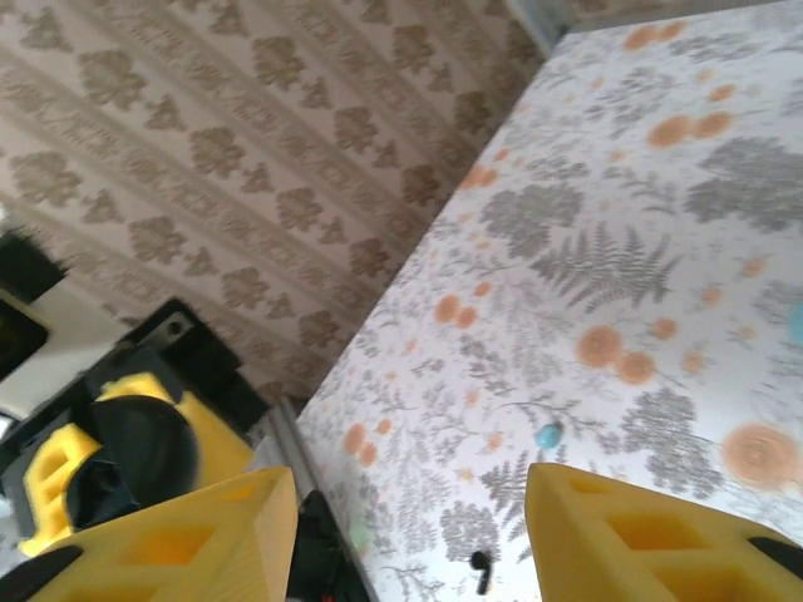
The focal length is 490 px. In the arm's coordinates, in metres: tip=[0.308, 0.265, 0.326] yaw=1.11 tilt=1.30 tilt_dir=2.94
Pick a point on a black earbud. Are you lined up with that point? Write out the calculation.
Black earbud: pixel (481, 561)
Spot straight below the gripper: below the picture
Error right in the picture ≈ -0.202 m
Error up in the picture ≈ 0.086 m
Picture right, in the arm's axes = (cos(yaw), sin(yaw)) = (cos(1.11), sin(1.11)) = (0.445, 0.896)
Picture up, in the arm's axes = (-sin(yaw), cos(yaw)) = (-0.896, 0.445)
Move = error right × picture right + error up × picture up = -0.202 × (0.445, 0.896) + 0.086 × (-0.896, 0.445) = (-0.167, -0.143) m
Goal = tip + move = (0.308, 0.265) + (-0.167, -0.143) = (0.141, 0.122) m
Distance to move = √((-0.167)² + (-0.143)²) = 0.220 m
Lined up (within 0.02 m)? 0.220 ≥ 0.02, so no
